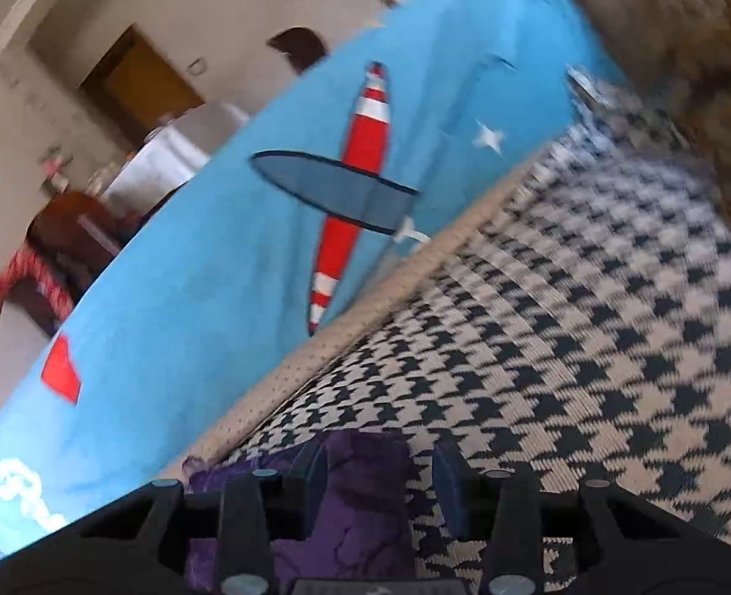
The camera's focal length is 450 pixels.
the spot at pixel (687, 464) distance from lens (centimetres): 12.9
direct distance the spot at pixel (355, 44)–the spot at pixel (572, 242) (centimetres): 22.7
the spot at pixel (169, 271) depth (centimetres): 34.8
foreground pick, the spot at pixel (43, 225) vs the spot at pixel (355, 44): spot at pixel (355, 44)
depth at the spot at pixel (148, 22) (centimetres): 315.3
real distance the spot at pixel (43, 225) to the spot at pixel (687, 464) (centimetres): 166.1
